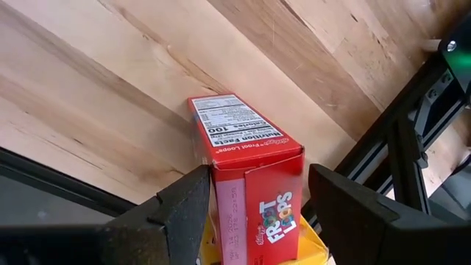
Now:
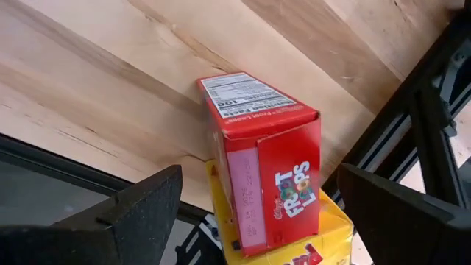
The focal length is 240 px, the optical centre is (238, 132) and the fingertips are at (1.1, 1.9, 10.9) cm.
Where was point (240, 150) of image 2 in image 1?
[228, 180]
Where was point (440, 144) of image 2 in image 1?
[412, 174]
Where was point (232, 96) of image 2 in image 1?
[223, 122]
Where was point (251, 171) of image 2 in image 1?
[237, 200]
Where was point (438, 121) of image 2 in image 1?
[412, 152]
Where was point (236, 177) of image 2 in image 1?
[223, 204]
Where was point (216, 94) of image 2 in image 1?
[207, 118]
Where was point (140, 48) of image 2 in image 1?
[134, 65]
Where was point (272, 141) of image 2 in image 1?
[259, 173]
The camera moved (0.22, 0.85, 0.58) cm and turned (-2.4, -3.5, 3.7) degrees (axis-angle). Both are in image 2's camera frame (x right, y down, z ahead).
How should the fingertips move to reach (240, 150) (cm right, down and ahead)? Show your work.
Same point in image 1: (228, 180)
Lens distortion: small
Corrected for the turn = (228, 180) rotated by (2.4, 3.5, -3.7) degrees = (245, 170)
Parallax in y = 170 - 150 = 20 px
Pixels from centre = 170 - 132 = 38 px
Depth = (focal length * move down - pixels from centre * move ahead) / parallax = (240 * 0.85 - 38 * 0.58) / 20 = (204 - 22.04) / 20 = 181.96 / 20 = 9.1 cm
Right of the camera = (x - centre x) * depth / focal length = (240 - 238) * 9.1 / 240 = 0.1 cm
Down from the camera = (y - centre y) * depth / focal length = (150 - 132) * 9.1 / 240 = 0.7 cm
Offset = (right, down, depth) - fingertips = (0.1, 0.7, 9.1) - (1.1, 1.9, 10.9) = (-1.0, -1.2, -1.8) cm
Between the fingers? maybe
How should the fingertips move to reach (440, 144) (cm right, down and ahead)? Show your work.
Same point in image 1: (412, 174)
Lens distortion: small
Corrected for the turn = (412, 174) rotated by (2.4, 3.5, -3.7) degrees = (437, 153)
Parallax in y = 153 - 144 = 9 px, too small to triangulate
Depth by eye ~ 20.3 cm
Right of the camera ~ 17.3 cm
Down from the camera ~ 1.0 cm
Offset = (right, down, depth) - fingertips = (17.3, 1.0, 20.3) - (1.1, 1.9, 10.9) = (16.2, -0.9, 9.4) cm
Between the fingers? no
